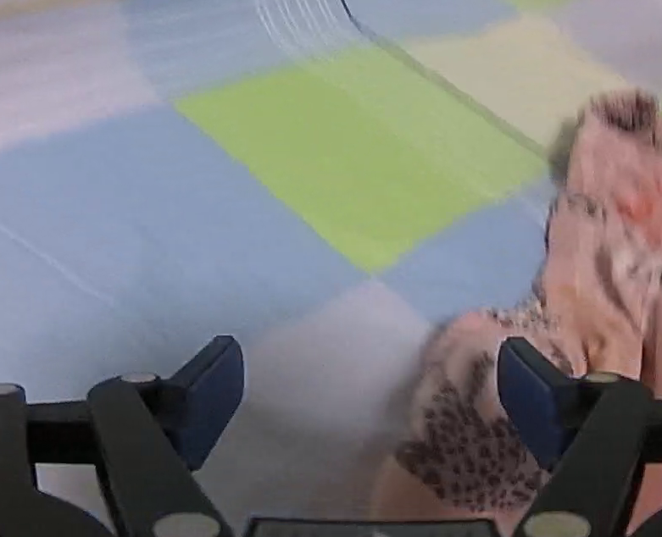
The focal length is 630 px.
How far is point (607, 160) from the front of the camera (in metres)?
0.317

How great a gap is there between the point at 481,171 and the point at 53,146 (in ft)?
0.705

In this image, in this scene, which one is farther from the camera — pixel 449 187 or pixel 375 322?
pixel 449 187

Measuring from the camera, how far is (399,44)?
0.420 metres

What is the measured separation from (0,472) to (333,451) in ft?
0.441

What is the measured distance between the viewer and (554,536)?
61 millimetres

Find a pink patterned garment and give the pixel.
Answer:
(623,267)

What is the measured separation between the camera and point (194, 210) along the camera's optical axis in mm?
258

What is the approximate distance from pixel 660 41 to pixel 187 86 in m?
0.390

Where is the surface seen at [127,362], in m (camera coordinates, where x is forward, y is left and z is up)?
(0.200, 0.067, -0.031)

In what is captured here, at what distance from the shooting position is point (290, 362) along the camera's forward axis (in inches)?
8.53

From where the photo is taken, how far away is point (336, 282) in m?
0.249

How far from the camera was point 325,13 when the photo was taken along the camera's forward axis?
0.404m

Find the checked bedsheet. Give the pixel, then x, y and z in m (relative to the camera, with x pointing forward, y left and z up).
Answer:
(63,131), at (0.271, 0.124, 0.060)

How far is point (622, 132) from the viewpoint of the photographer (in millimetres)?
337

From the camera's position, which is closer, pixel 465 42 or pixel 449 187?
pixel 449 187

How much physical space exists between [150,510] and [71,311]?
0.156 meters

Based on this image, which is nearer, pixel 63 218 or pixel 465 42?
pixel 63 218

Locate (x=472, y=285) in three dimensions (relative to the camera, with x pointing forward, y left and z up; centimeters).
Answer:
(26.4, -5.9, -0.8)
